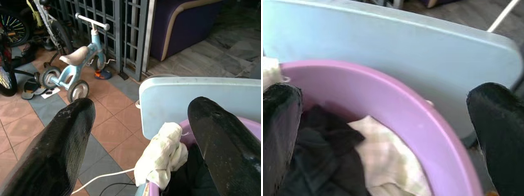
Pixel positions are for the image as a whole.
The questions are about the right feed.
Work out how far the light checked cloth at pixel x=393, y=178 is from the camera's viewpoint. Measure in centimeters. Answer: About 32.3 centimeters
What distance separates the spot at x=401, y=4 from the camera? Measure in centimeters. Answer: About 123.3 centimeters
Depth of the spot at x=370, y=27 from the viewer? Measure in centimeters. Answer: About 33.0 centimeters
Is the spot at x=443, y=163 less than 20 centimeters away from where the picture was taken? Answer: No
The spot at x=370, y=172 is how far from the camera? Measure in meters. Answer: About 0.314 meters
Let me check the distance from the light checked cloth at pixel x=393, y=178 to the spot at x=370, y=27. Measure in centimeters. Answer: About 19.4 centimeters
